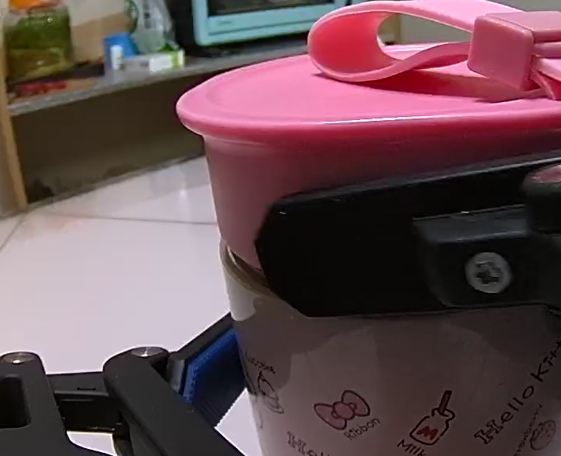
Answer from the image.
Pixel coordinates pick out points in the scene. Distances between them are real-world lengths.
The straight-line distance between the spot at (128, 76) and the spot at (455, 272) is one thousand six millimetres.
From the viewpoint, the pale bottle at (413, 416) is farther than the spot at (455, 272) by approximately twenty-five millimetres.
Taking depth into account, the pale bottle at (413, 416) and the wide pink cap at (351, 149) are forty-five millimetres apart.
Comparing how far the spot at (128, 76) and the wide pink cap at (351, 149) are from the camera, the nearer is the wide pink cap at (351, 149).
